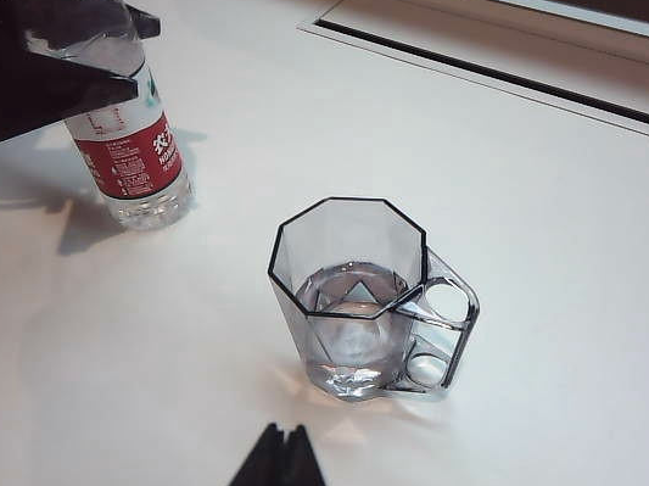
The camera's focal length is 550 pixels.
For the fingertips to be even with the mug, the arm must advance 208 mm.
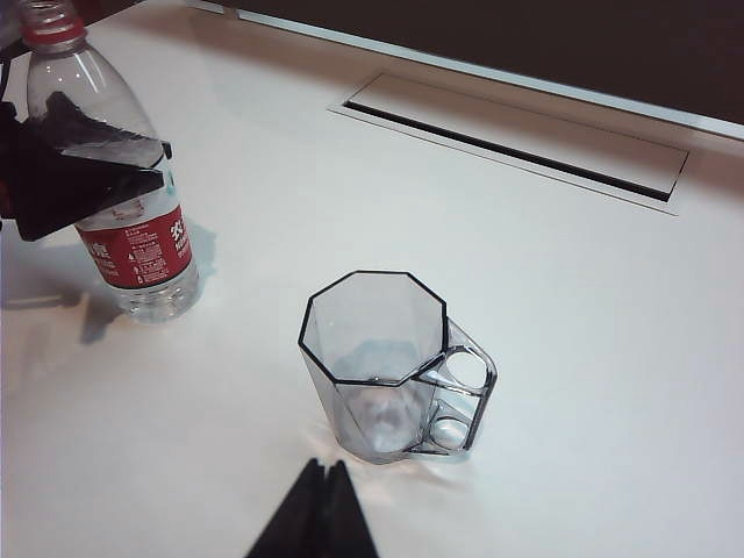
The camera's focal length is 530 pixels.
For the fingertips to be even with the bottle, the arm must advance 247 mm.
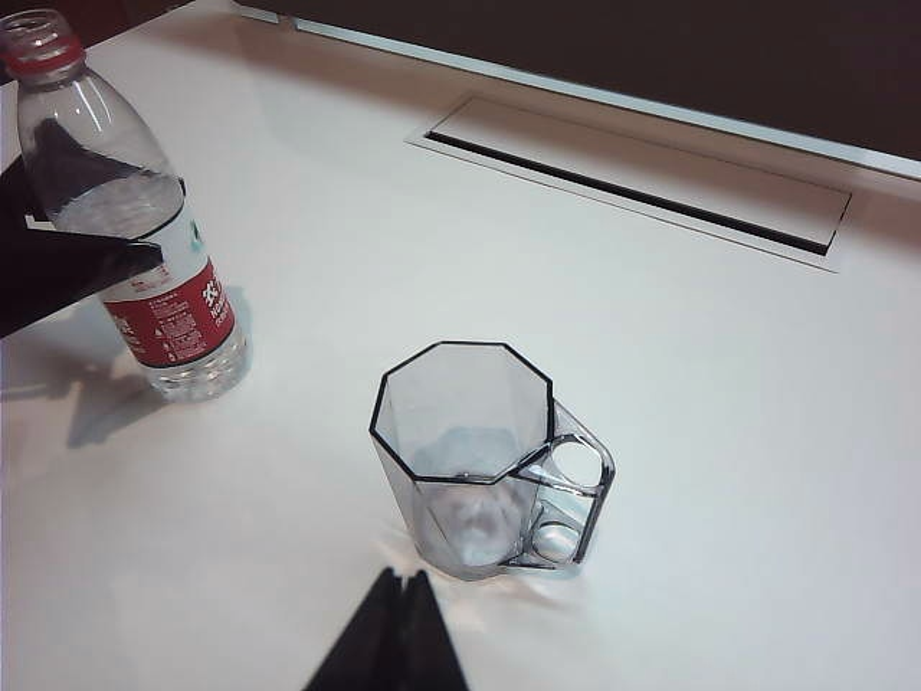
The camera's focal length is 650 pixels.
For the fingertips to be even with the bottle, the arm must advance 241 mm.
